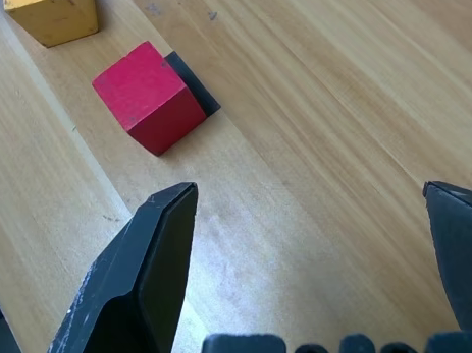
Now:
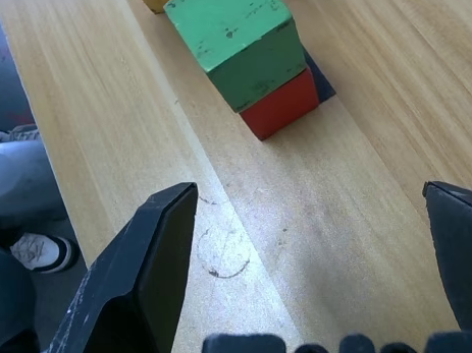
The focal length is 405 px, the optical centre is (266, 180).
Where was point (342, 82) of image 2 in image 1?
[225, 97]
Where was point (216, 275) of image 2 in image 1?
hidden
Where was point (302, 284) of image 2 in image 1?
[204, 282]
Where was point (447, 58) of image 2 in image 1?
[312, 68]
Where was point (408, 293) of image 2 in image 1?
[297, 275]
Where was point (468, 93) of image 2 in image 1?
[332, 96]
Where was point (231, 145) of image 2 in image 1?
[129, 164]
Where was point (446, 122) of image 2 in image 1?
[316, 123]
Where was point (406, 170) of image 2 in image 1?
[286, 168]
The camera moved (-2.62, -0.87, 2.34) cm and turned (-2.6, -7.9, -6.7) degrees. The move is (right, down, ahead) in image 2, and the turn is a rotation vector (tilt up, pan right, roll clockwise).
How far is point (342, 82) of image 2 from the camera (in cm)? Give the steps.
Same point in image 1: (225, 97)
Lens distortion: small
With the camera's turn undone = (225, 97) rotated by (2.6, 7.9, 6.7) degrees = (292, 77)
Disparity in x = 292 - 342 = -50 px
Pixels from centre = 292 - 266 = 26 px
Depth = (focal length * move right - pixels from centre * move ahead) / disparity = (405 * (-2.62) - 26 * 2.34) / (-50) = (-1061.1 - 60.84) / (-50) = -1121.94 / (-50) = 22.4 cm
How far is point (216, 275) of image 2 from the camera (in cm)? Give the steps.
Same point in image 1: hidden, so can't triangulate
Estimated depth: about 21.0 cm
